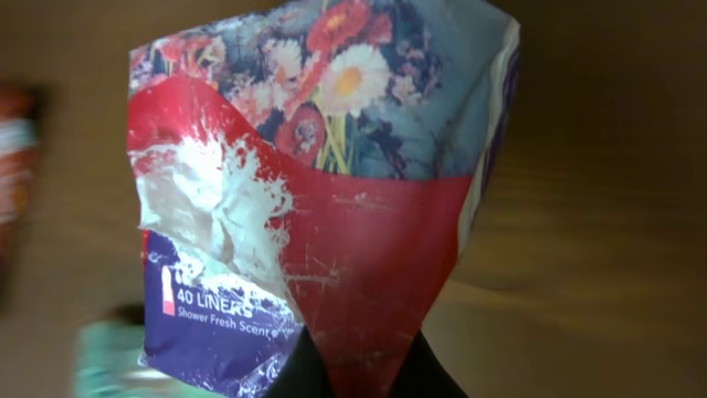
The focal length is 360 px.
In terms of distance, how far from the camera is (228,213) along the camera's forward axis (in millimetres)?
88

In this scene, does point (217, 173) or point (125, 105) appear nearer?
point (217, 173)

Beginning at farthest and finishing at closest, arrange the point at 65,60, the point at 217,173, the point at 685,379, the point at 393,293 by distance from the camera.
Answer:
1. the point at 65,60
2. the point at 685,379
3. the point at 217,173
4. the point at 393,293

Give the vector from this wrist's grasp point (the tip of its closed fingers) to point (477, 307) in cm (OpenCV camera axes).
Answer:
(7.7, 3.2, 12.2)

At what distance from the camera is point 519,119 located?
212 mm

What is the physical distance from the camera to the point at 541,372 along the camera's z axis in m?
0.212

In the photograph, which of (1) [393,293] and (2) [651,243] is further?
(2) [651,243]

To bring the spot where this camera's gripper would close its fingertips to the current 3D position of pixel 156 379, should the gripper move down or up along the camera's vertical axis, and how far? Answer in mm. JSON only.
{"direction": "down", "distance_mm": 70}

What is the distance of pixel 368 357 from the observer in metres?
0.067

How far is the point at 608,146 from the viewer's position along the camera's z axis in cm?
20.7

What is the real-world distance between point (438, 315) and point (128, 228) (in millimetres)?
212

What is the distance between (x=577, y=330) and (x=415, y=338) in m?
0.192

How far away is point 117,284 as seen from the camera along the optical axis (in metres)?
0.244

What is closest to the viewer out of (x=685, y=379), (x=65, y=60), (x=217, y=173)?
(x=217, y=173)

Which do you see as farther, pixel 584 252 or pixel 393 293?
pixel 584 252

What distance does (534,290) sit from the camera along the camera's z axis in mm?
212

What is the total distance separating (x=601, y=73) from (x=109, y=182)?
0.319 metres

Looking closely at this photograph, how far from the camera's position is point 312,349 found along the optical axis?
0.066 metres

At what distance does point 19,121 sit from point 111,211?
0.084 m

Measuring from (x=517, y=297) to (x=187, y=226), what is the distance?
191 mm

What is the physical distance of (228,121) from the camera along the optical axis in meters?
0.088

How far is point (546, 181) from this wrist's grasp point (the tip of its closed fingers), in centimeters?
17.0

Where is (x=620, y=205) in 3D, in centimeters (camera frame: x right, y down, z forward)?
(15.7, 0.4, 20.6)

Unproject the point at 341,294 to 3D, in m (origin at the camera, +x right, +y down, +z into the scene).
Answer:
(-0.002, 0.018, 0.067)

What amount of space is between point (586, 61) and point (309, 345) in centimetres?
22.9

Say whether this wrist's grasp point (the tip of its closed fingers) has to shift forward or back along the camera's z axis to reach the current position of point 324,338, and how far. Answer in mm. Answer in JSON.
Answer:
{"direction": "back", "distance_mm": 26}

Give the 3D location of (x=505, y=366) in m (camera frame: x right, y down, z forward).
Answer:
(0.094, 0.102, 0.215)
